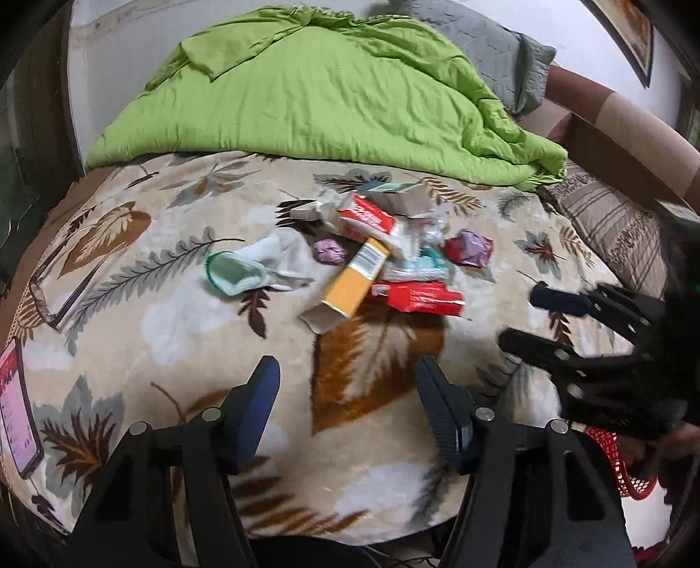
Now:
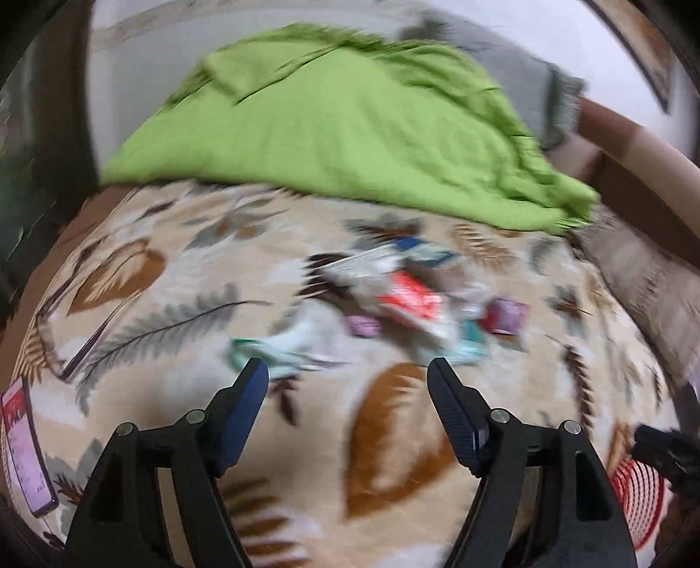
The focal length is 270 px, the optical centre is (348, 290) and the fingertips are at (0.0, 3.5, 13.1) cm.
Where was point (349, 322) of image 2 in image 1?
[317, 249]
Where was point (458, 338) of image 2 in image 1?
[420, 262]
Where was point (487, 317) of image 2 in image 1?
[451, 247]
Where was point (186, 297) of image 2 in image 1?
[168, 244]
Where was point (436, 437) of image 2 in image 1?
[402, 349]
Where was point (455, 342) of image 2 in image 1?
[417, 264]
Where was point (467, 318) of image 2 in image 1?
[429, 243]
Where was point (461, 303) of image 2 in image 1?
[422, 226]
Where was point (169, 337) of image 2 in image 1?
[153, 276]
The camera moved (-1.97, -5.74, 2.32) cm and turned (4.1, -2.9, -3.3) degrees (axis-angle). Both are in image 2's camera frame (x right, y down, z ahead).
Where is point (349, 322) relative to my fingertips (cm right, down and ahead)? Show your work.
Match in image 1: (317, 249)
Lens distortion: small
Corrected for the turn = (317, 249) rotated by (-4.1, 2.9, 3.3) degrees = (333, 267)
Shift in y = 267 - 322 = -55 px
Pixels from centre = 267 - 290 = -23 px
Depth = (focal length · move down - pixels from centre · move ahead) / shift = (270 · (-5.74) - (-23) · 2.32) / (-55) = (-1549.8 - (-53.36)) / (-55) = -1496.44 / (-55) = 27.2 cm
Right of the camera = (x - centre x) · depth / focal length = (349 - 348) · 27.2 / 270 = 0.1 cm
Down from the camera = (y - centre y) · depth / focal length = (322 - 290) · 27.2 / 270 = 3.2 cm
From the fingertips = (right, down, depth) - fingertips = (0.1, 3.2, 27.2) - (0.0, 3.5, 13.1) = (0.1, -0.3, 14.1) cm
Between the fingers? no
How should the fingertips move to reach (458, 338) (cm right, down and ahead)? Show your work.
Match in image 1: (420, 262)
Lens distortion: too large to triangulate
Estimated depth ≈ 25.8 cm
Right of the camera ≈ 11.3 cm
Down from the camera ≈ 4.9 cm
From the fingertips = (right, down, depth) - fingertips = (11.3, 4.9, 25.8) - (0.0, 3.5, 13.1) = (11.3, 1.4, 12.7) cm
Between the fingers? no
